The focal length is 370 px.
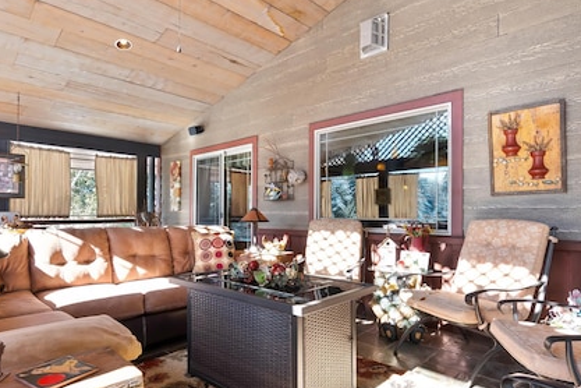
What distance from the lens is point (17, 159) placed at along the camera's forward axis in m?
5.23

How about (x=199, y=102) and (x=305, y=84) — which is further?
(x=199, y=102)

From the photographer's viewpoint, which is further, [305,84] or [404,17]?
[305,84]

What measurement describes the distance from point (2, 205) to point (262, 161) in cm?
428

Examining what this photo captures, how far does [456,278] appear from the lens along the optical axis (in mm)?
3239

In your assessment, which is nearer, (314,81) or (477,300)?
(477,300)

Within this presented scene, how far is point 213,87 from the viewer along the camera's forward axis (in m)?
5.52

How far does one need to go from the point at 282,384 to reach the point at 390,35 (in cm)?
362

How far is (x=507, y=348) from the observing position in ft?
7.24

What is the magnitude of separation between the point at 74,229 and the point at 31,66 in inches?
93.5

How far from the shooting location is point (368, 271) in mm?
4124

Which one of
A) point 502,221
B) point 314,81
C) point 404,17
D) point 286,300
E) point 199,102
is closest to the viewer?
point 286,300

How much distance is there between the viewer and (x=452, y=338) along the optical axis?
3.40 metres

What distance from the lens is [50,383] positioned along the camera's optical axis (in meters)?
1.00

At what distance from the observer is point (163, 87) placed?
5181 mm

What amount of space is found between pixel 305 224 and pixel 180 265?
5.65 ft

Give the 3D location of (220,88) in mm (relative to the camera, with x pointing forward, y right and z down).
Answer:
(5604, -1105, -1620)

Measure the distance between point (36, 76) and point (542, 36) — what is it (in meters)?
5.32

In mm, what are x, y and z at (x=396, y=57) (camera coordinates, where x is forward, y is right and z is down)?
(4037, 1081, -1425)

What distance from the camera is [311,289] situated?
2.28 metres

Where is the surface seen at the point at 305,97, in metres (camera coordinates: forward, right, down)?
(4.80, 0.17, -1.24)

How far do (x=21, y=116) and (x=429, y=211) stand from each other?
5749mm

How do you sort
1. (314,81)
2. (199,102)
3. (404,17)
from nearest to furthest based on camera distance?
1. (404,17)
2. (314,81)
3. (199,102)
